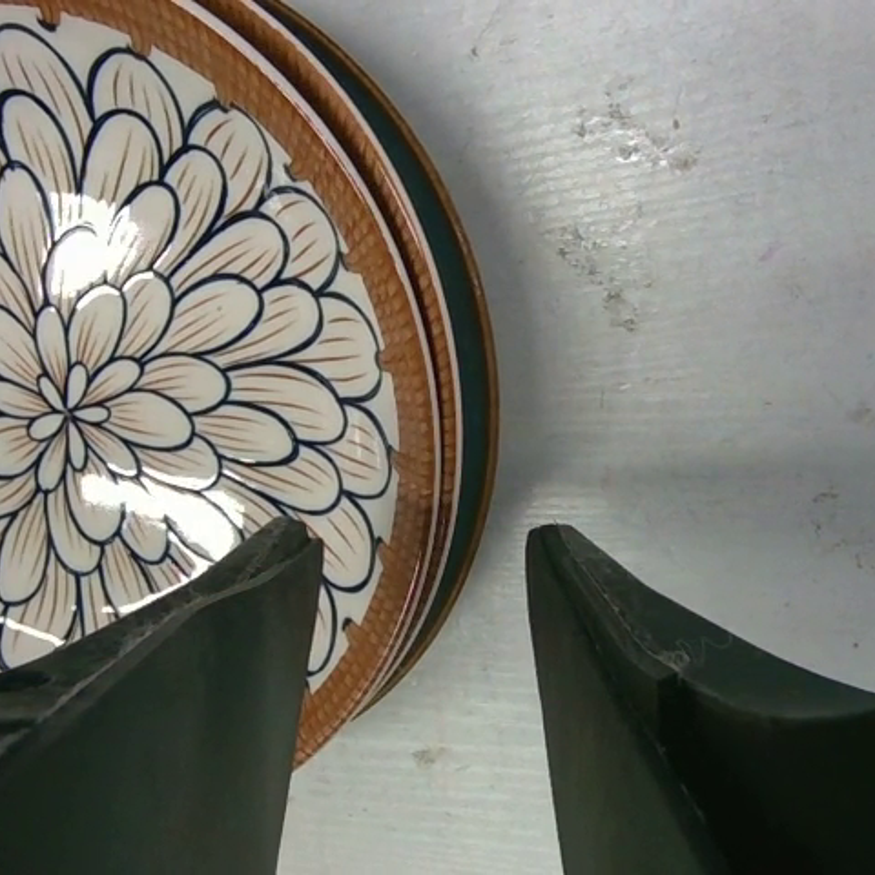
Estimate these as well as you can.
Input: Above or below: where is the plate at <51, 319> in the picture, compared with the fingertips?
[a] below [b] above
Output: [b]
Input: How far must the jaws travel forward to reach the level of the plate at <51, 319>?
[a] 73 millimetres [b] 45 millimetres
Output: [a]
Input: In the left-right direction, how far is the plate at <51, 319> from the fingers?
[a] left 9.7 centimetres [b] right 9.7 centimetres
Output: [a]
